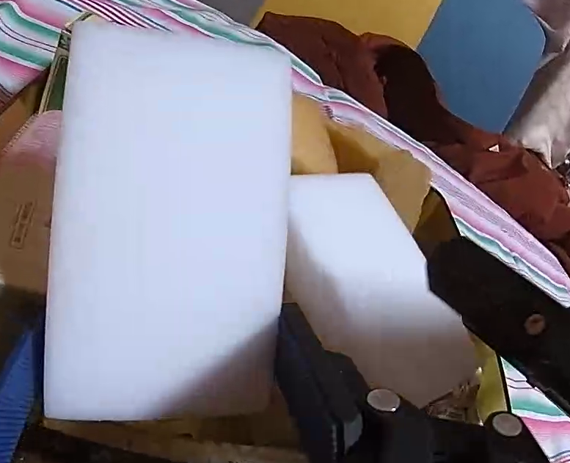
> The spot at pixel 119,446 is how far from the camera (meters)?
The depth is 0.114 m.
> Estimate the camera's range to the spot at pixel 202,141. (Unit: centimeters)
Approximately 10.1 cm.
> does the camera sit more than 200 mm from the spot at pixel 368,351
no
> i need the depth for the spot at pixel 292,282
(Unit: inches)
The depth is 5.8 in.
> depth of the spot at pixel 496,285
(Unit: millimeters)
110 mm or so.
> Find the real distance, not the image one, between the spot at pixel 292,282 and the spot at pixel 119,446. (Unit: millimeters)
I'd say 74 mm.
